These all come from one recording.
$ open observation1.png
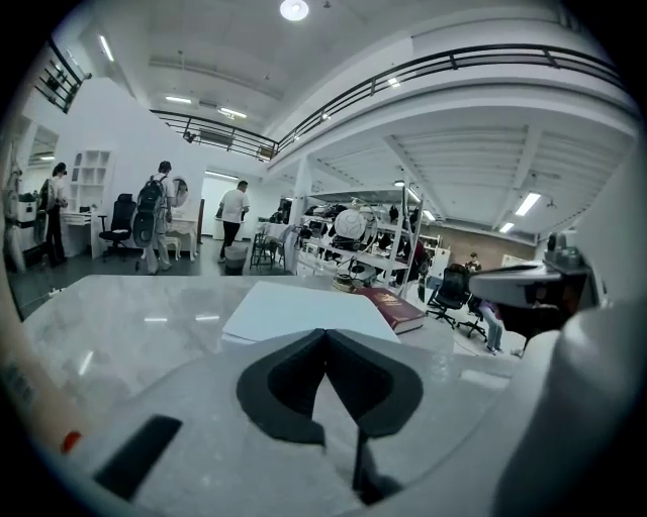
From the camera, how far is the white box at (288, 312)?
The white box at (288, 312) has a depth from the camera of 0.30 meters.

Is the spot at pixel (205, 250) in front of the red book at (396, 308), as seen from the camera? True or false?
false

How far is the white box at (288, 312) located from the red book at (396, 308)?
The Euclidean distance from the white box at (288, 312) to the red book at (396, 308) measures 0.34 meters.

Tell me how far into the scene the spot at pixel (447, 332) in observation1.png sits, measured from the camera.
The spot at pixel (447, 332) in observation1.png lies at roughly 0.40 meters from the camera.

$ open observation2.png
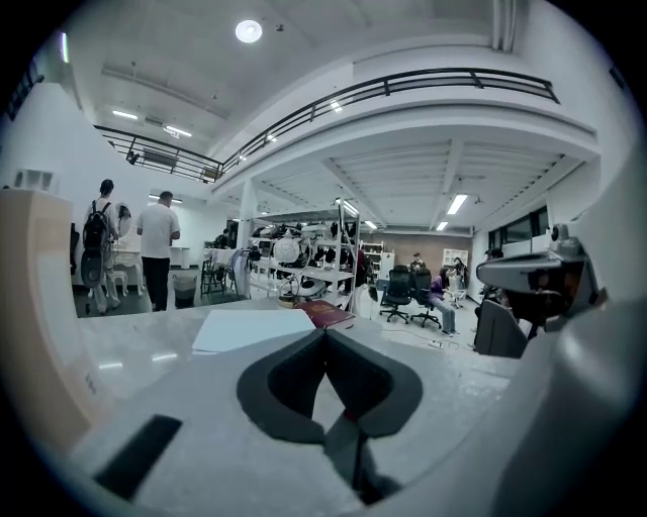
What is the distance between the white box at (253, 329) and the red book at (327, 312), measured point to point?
The distance of the white box at (253, 329) from the red book at (327, 312) is about 0.31 meters.

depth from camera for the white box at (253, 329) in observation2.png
The estimated depth of the white box at (253, 329) in observation2.png from the camera is 0.39 meters.

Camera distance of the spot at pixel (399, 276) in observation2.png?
The camera sees the spot at pixel (399, 276) in observation2.png at a depth of 3.26 meters.

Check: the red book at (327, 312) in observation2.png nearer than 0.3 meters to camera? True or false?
false

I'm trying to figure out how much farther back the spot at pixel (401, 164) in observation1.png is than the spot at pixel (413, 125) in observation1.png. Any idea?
The range offset of the spot at pixel (401, 164) in observation1.png beyond the spot at pixel (413, 125) in observation1.png is 1.01 meters.

